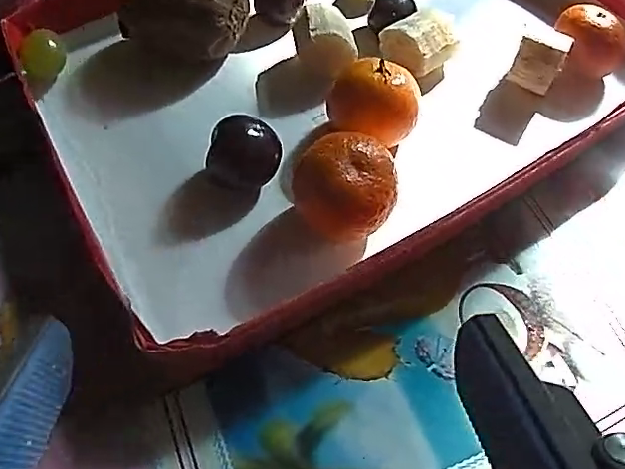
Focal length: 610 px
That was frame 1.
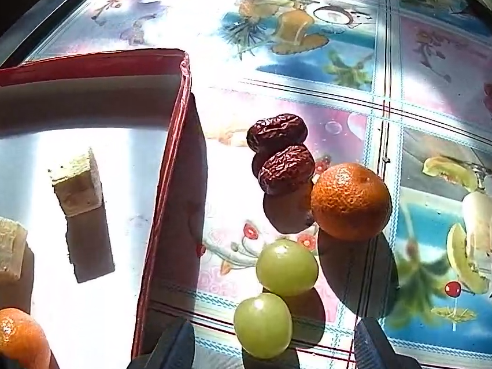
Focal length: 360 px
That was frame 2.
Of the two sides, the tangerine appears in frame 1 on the right.
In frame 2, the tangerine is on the right.
